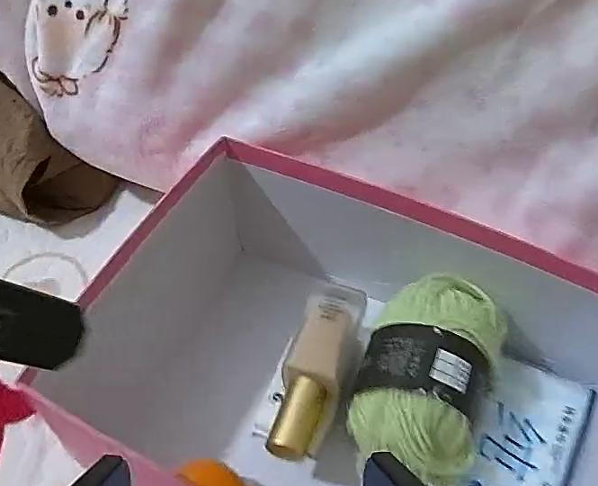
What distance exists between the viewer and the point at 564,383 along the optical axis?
1.343 ft

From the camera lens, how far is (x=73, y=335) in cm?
16.0

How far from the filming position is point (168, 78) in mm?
436

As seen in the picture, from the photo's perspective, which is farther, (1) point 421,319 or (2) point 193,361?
(2) point 193,361

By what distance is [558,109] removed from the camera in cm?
35.3

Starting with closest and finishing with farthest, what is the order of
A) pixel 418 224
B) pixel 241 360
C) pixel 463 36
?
pixel 463 36
pixel 418 224
pixel 241 360

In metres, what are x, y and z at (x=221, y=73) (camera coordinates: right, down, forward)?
(-0.048, -0.111, 0.426)

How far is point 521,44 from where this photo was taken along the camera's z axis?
347mm

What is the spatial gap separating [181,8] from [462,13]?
0.174 m

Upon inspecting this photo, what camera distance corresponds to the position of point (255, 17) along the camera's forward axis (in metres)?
0.401

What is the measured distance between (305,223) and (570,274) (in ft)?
0.576

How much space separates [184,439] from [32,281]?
185 mm

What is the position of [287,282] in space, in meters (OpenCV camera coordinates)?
(-0.008, 0.028, 0.484)

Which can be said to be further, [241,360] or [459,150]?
[241,360]

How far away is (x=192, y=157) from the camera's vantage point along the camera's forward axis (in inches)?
18.33

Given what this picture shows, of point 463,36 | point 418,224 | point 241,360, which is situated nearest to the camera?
point 463,36

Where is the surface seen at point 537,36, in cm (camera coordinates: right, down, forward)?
(13.0, -11.4, 34.0)

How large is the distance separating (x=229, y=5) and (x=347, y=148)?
117 millimetres

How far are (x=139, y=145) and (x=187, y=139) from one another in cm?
3.8

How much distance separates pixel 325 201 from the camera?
420 millimetres

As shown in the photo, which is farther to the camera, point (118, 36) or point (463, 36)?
point (118, 36)

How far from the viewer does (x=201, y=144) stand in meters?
0.459

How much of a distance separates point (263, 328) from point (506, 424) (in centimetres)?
17.5
